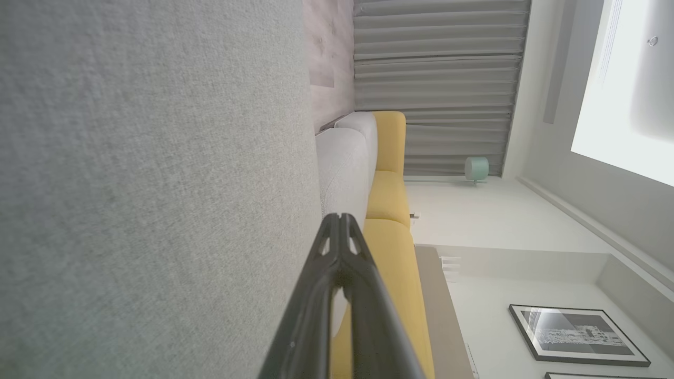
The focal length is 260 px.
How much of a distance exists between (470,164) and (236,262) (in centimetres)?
347.5

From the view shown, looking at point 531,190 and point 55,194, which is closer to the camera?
point 55,194

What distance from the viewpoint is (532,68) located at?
120.87 inches

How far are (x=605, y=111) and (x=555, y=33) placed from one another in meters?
1.335

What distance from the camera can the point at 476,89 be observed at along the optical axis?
3311 mm

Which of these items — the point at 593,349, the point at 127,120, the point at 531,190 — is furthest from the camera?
the point at 531,190

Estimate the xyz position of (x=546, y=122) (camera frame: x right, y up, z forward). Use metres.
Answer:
(2.591, 0.966, 3.085)

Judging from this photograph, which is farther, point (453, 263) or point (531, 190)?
point (531, 190)

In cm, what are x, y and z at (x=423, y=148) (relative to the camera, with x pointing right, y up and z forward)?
(124.4, 75.5, 369.8)

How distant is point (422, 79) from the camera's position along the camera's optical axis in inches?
132.89

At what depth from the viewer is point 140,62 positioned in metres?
0.116

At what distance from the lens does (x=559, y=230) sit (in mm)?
2174

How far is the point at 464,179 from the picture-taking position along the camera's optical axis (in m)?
3.598

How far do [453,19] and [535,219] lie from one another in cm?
254.5

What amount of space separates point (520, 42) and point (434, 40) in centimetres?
103.9

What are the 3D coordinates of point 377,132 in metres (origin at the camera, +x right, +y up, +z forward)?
(0.451, 0.745, 2.829)

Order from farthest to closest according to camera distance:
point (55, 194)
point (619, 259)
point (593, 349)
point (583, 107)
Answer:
point (583, 107) → point (619, 259) → point (593, 349) → point (55, 194)

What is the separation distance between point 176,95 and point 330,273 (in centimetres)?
13.1

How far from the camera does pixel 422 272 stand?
1736mm

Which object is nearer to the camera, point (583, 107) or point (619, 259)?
point (619, 259)

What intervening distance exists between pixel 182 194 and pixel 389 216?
1.757 m

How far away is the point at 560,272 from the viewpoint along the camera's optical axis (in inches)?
76.61

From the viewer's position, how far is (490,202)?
2812 millimetres
